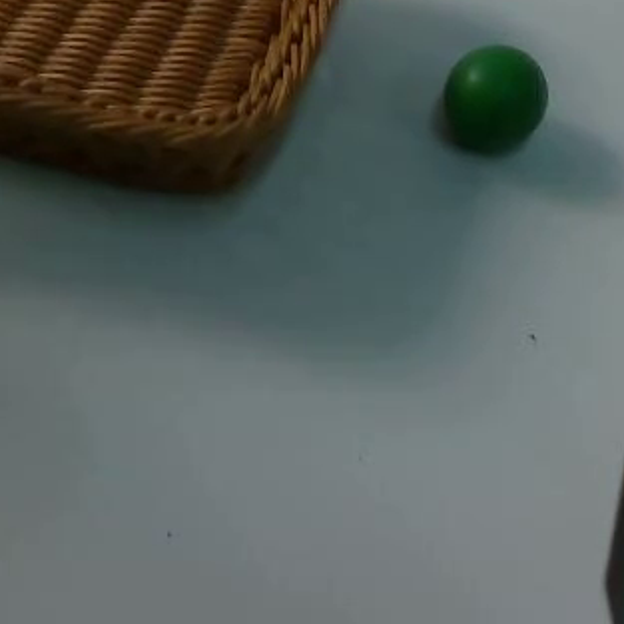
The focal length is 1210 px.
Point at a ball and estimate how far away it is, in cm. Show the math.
Pixel: (493, 98)
Endpoints: (480, 156), (508, 46)
Size in pixels = sqrt((508 - 480)**2 + (156 - 46)**2) = 114 px
True size ~ 4.7 cm
Depth = focal length * true size / size in pixels = 1210 * 4.7 / 114 = 49.9 cm
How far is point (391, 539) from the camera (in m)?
0.405
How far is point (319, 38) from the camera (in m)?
0.493
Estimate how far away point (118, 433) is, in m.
0.431
